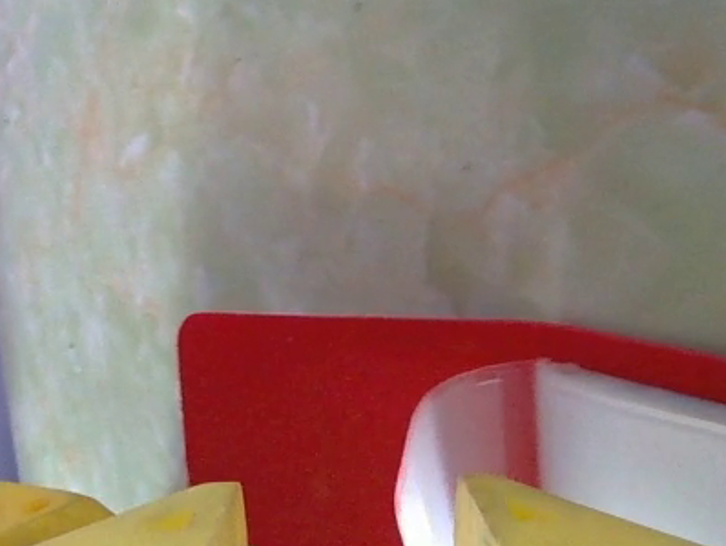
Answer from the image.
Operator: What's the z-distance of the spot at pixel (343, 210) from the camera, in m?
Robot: 0.16 m
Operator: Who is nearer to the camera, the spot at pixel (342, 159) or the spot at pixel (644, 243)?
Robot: The spot at pixel (644, 243)
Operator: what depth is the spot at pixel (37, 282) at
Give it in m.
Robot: 0.38 m
